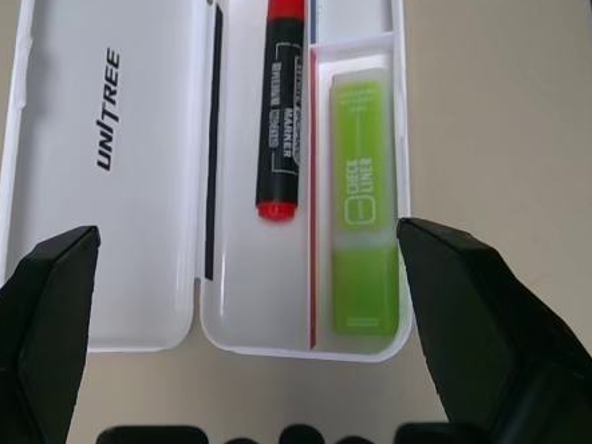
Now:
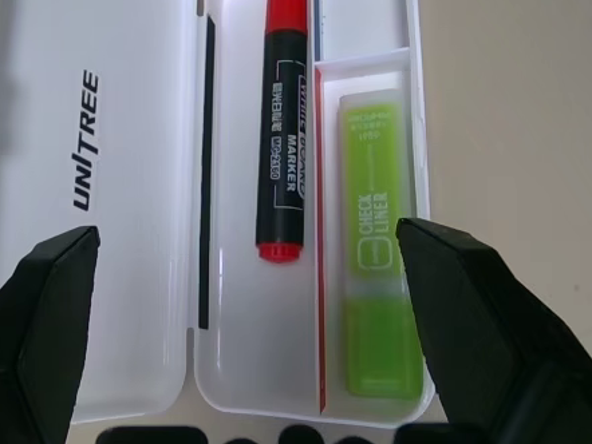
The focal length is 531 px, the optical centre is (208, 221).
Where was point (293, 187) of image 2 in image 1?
[290, 154]
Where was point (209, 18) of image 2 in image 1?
[217, 6]
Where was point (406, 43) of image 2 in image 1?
[391, 28]
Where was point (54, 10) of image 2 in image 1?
out of view
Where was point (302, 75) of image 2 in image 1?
[298, 56]
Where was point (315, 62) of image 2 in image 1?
[310, 45]
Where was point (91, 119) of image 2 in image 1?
[113, 91]
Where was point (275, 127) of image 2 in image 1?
[274, 101]
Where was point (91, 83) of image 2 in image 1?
[114, 60]
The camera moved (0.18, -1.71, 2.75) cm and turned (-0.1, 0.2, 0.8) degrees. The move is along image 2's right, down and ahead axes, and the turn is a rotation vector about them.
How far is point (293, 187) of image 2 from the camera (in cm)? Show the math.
In image 1: (290, 154)
Lens distortion: small
Without the rotation = (290, 154) rotated by (0.1, -0.2, -0.8) degrees = (287, 152)
Disparity in y = 152 − 187 = -35 px
Pixels from centre = 152 − 221 = -69 px
Depth = (focal length × move down − pixels from centre × move ahead) ÷ disparity = (531 × (-1.71) − (-69) × 2.75) ÷ (-35) = (-908.01 − (-189.75)) ÷ (-35) = -718.26 ÷ (-35) = 20.5 cm
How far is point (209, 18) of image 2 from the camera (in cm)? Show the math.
In image 1: (217, 6)
Lens distortion: small
Without the rotation = (217, 6) rotated by (0.1, -0.2, -0.8) degrees = (212, 5)
Disparity in y = 5 − 18 = -13 px
Pixels from centre = 5 − 221 = -216 px
Depth = (focal length × move down − pixels from centre × move ahead) ÷ disparity = (531 × (-1.71) − (-216) × 2.75) ÷ (-13) = (-908.01 − (-594)) ÷ (-13) = -314.01 ÷ (-13) = 24.2 cm
